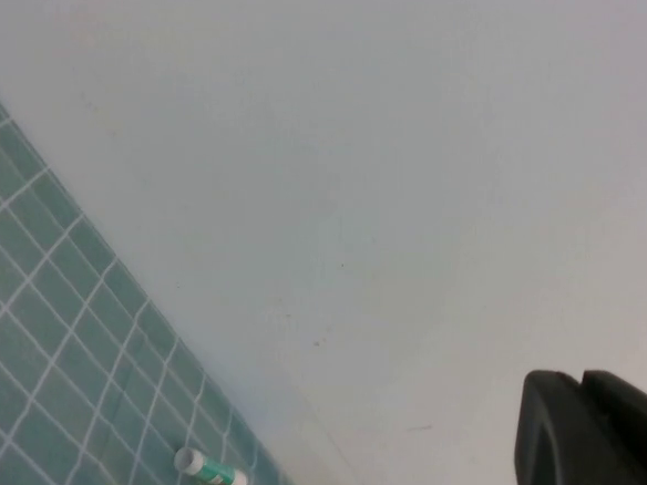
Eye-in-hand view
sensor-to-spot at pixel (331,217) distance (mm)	600
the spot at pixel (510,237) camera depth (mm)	612
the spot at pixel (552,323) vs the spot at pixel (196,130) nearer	spot at pixel (196,130)
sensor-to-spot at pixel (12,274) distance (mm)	457
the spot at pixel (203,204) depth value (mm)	592
